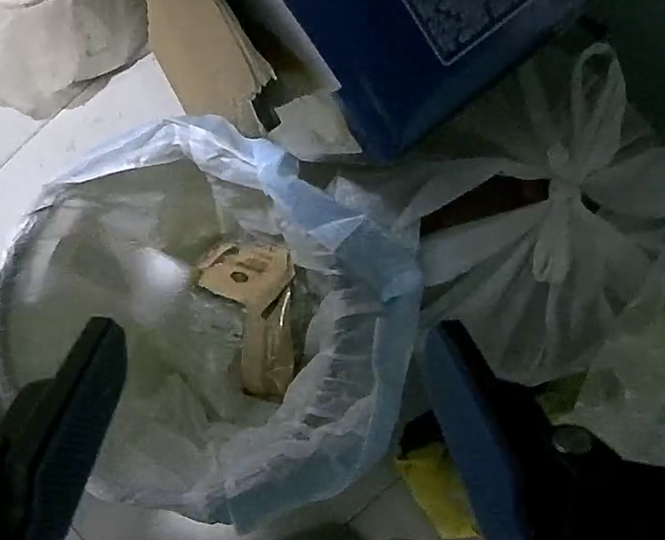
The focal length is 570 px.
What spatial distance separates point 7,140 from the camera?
0.645 meters

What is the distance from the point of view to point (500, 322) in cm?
32.4

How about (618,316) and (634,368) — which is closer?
(634,368)

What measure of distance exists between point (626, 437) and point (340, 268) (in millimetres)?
177

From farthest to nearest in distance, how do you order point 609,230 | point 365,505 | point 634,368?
point 365,505 > point 609,230 > point 634,368

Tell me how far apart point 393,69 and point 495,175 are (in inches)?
4.44

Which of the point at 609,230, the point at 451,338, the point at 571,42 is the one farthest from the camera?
the point at 571,42

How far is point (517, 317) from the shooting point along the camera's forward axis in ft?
1.053

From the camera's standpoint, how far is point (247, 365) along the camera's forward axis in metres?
0.433

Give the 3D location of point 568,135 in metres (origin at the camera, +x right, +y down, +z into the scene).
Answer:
(0.143, -0.075, 0.313)

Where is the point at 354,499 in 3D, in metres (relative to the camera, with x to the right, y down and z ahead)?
(0.025, 0.228, 0.531)

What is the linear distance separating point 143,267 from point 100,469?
0.187 metres

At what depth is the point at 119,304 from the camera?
0.442 meters

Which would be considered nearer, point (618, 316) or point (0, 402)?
point (618, 316)

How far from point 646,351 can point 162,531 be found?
0.491 m

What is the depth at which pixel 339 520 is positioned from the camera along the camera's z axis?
0.528 metres

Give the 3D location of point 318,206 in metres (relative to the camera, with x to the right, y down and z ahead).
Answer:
(-0.008, -0.034, 0.302)

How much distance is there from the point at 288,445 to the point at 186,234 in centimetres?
22.1

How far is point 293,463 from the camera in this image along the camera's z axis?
0.285 m

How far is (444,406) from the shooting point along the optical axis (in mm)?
109

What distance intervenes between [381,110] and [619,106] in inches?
7.28

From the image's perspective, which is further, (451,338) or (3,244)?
(3,244)

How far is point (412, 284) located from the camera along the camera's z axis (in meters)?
0.302
